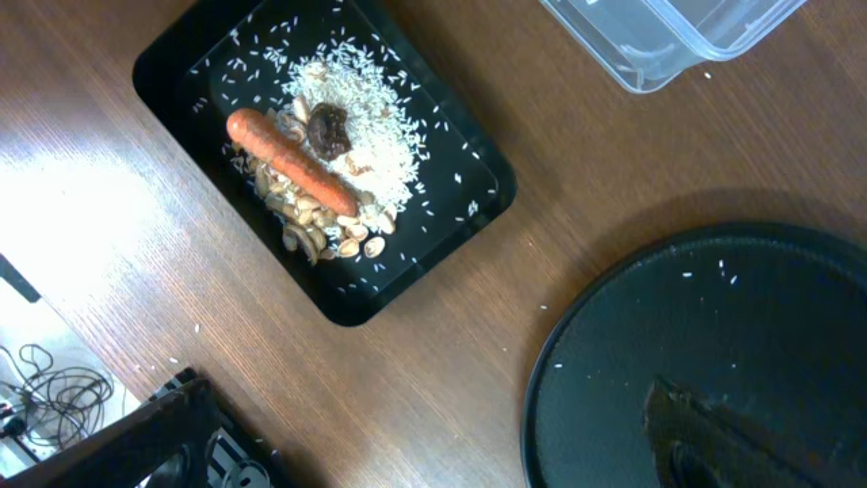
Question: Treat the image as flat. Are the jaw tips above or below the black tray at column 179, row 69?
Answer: In the image, the jaw tips are below the black tray at column 179, row 69.

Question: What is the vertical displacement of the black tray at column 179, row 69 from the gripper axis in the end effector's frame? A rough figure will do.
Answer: Shift 4 centimeters up to line up.

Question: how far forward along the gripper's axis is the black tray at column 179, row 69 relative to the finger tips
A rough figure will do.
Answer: About 32 centimeters.

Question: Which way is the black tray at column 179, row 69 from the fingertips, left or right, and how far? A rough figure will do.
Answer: Close to 21 centimeters left.

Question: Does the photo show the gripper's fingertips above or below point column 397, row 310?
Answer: In the photo, the gripper's fingertips are below point column 397, row 310.

